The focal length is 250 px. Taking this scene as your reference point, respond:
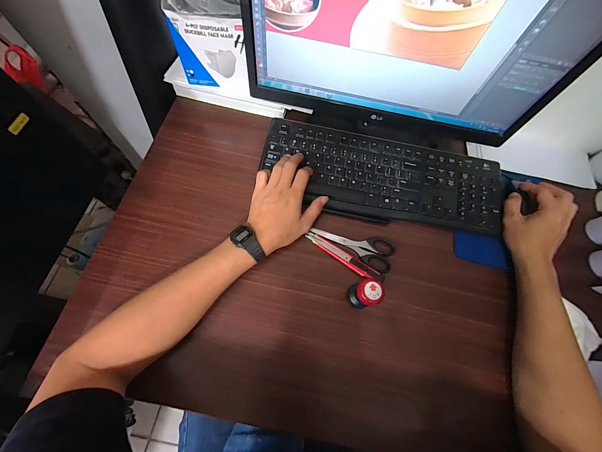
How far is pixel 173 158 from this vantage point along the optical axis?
45.9cm

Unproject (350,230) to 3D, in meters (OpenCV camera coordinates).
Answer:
(0.085, 0.008, 0.441)

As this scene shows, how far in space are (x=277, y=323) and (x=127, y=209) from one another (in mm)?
312

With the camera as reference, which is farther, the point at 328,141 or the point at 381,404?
the point at 328,141

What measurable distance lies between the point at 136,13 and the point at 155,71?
0.09 m

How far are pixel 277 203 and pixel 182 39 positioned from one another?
296mm

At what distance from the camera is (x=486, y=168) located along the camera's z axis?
47.2 cm

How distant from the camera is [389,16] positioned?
30.1 centimetres

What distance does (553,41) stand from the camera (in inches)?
11.51

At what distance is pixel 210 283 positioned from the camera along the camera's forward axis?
0.34 m

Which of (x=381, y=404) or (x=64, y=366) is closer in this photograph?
(x=64, y=366)

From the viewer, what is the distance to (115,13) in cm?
40.1

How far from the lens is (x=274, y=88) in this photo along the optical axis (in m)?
0.41

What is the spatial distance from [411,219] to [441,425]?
1.026 ft

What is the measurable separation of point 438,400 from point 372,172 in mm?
374

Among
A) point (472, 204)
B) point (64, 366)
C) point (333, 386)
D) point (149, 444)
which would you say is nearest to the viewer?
point (64, 366)

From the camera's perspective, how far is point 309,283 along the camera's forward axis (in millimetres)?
406

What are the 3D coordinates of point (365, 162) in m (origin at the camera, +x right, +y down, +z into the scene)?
(0.119, -0.117, 0.462)

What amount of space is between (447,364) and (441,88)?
0.42m

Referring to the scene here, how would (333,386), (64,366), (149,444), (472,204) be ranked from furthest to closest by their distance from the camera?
1. (149,444)
2. (472,204)
3. (333,386)
4. (64,366)

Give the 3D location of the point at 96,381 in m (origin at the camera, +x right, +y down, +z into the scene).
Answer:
(-0.223, 0.170, 0.276)

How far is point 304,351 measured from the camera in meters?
0.38
